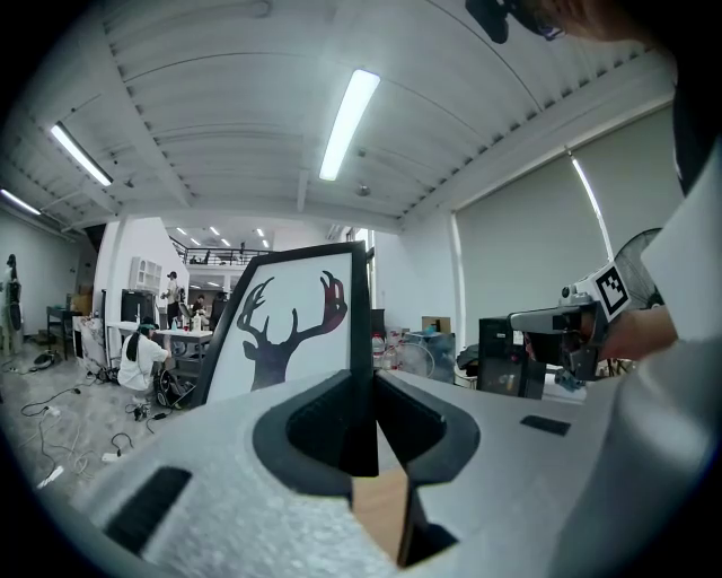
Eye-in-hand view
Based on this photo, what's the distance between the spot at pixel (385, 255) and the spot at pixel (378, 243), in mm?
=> Around 534 mm
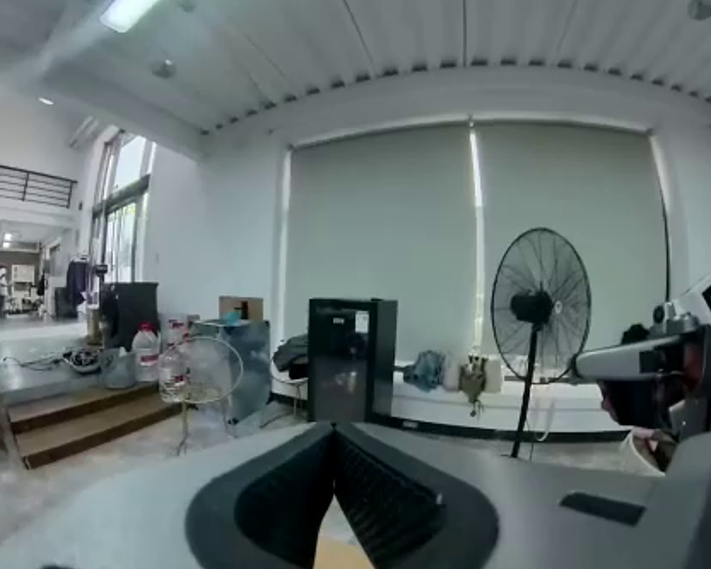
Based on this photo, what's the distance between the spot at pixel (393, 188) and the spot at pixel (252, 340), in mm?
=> Around 1817 mm
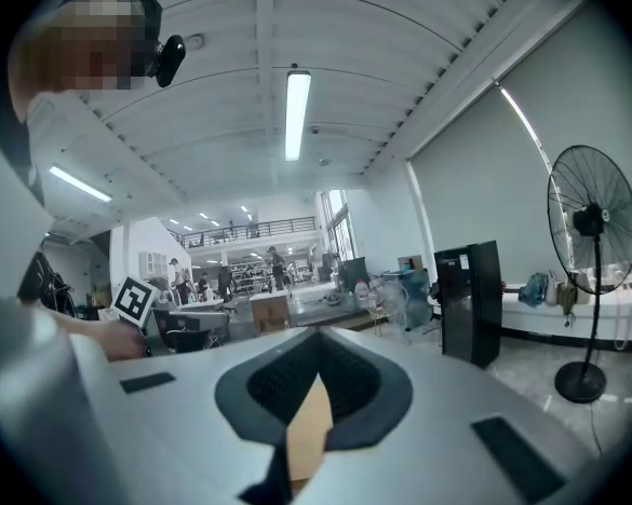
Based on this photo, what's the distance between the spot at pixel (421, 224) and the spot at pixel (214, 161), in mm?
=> Around 3394 mm
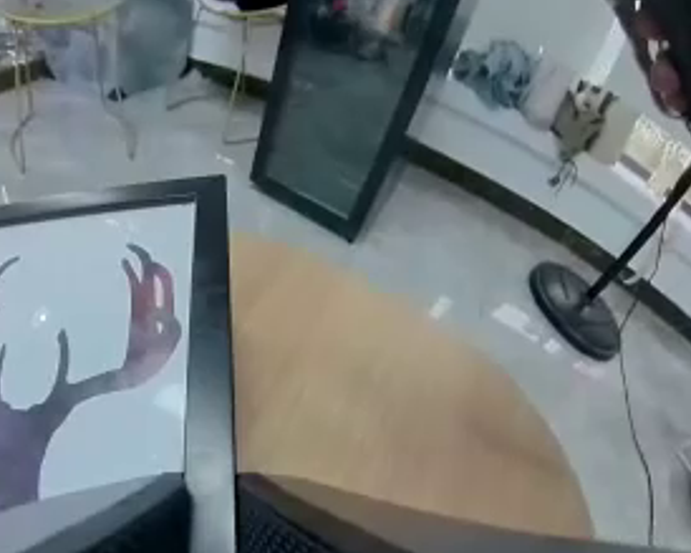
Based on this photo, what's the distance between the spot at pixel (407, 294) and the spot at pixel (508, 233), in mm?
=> Around 763 mm
